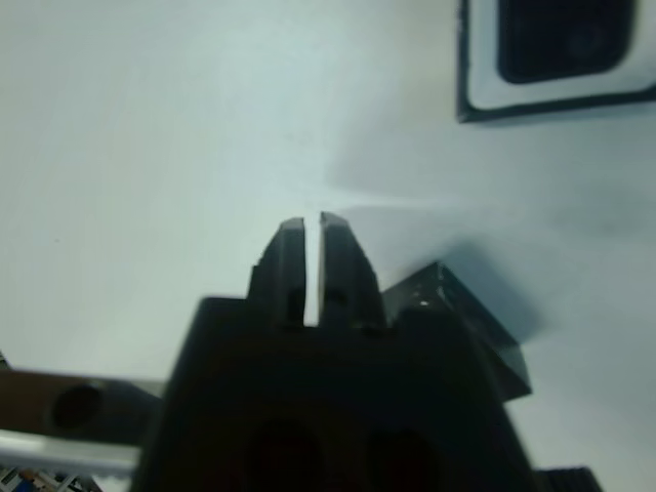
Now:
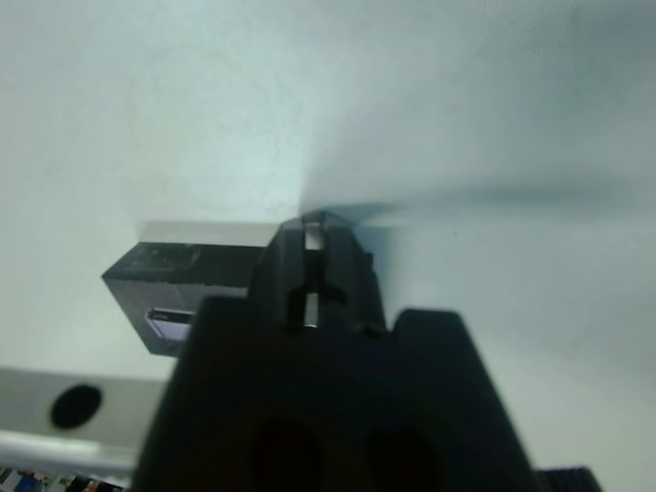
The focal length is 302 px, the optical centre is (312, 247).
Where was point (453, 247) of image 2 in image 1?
[581, 427]
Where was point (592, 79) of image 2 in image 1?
out of view
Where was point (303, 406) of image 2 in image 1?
on the gripper
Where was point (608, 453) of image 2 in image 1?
out of view
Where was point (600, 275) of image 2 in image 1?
out of view
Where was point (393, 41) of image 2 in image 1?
[570, 302]
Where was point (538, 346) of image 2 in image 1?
out of view
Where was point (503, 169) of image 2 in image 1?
[633, 388]
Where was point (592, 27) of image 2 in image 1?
out of view
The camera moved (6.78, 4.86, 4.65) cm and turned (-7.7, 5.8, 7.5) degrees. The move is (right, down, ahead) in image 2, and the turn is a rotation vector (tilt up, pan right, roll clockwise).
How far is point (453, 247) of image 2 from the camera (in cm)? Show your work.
In image 1: (581, 427)
Lens distortion: too large to triangulate
Estimated depth ≈ 11.3 cm
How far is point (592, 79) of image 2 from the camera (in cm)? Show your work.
In image 1: out of view, so can't triangulate
Estimated depth ≈ 7.6 cm
